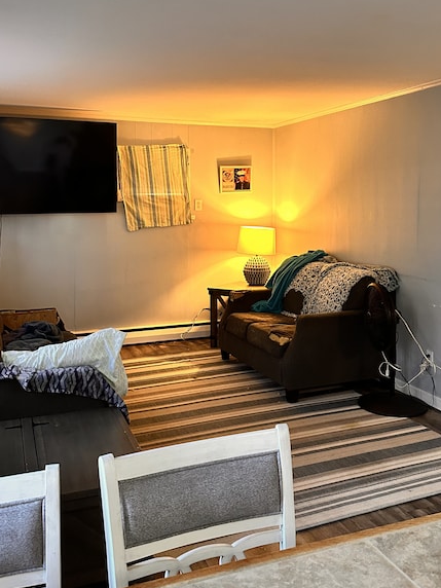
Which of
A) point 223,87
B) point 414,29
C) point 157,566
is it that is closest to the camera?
point 157,566

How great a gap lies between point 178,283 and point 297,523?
153 inches

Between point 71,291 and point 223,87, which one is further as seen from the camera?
point 71,291

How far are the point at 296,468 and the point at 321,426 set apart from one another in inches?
26.4

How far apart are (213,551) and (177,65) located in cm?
293

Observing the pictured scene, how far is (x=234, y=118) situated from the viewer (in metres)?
6.10

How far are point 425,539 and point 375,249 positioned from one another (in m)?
3.80

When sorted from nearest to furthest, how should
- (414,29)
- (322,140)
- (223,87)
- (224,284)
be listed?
(414,29)
(223,87)
(322,140)
(224,284)

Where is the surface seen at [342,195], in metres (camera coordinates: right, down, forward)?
(1.07, -0.86, 5.33)

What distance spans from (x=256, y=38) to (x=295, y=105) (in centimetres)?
222

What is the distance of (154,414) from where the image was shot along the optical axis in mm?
4327

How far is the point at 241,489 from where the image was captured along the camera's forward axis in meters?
1.48

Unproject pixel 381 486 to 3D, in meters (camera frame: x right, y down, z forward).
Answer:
(0.82, 0.97, 3.22)

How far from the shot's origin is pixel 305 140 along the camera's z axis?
592 cm

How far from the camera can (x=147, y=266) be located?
6358 mm

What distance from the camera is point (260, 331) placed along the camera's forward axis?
16.0 feet

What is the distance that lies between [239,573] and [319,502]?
194 centimetres

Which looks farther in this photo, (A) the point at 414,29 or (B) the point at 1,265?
(B) the point at 1,265

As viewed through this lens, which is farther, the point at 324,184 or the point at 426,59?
the point at 324,184

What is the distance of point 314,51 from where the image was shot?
128 inches

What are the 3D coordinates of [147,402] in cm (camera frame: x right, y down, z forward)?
(-52, 77, 459)

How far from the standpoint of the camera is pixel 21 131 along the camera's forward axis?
5404mm

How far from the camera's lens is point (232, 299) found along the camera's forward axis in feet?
18.3
